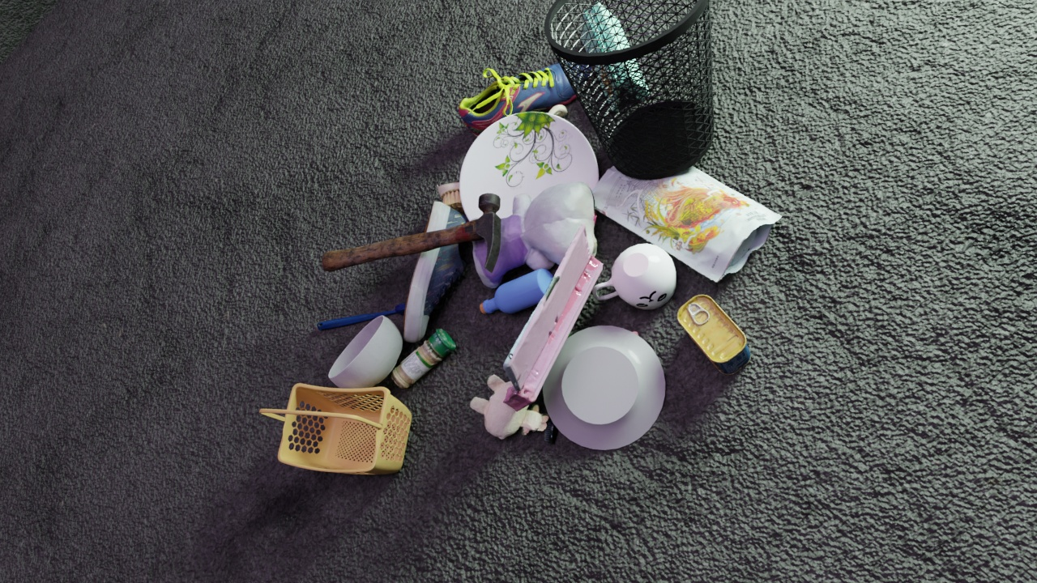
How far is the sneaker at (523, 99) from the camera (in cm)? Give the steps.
Opposite edges: (457, 109), (565, 75)
Physical size parallel to the image plane: about 19.4 cm
Size in pixels = sqrt((565 - 457)^2 + (109 - 75)^2) = 113 px
Focal length: about 740 px
Distance from the camera = focal length * physical size / size in pixels = 740 * 19.4 / 113 = 127.0 cm
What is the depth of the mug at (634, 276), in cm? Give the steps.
Opposite edges: (595, 285), (676, 285)
Physical size parallel to the image plane: about 11.5 cm
Size in pixels = 676 - 595 = 81 px
Distance from the camera = focal length * physical size / size in pixels = 740 * 11.5 / 81 = 105.1 cm
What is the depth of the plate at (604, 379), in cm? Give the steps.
Opposite edges: (604, 325), (604, 450)
Physical size parallel to the image plane: about 17.2 cm
Size in pixels = 450 - 325 = 125 px
Distance from the camera = focal length * physical size / size in pixels = 740 * 17.2 / 125 = 101.8 cm
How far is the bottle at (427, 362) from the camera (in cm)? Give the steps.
Opposite edges: (394, 382), (450, 336)
Physical size parallel to the image plane: about 11.6 cm
Size in pixels = sqrt((450 - 394)^2 + (382 - 336)^2) = 72 px
Distance from the camera = focal length * physical size / size in pixels = 740 * 11.6 / 72 = 119.2 cm
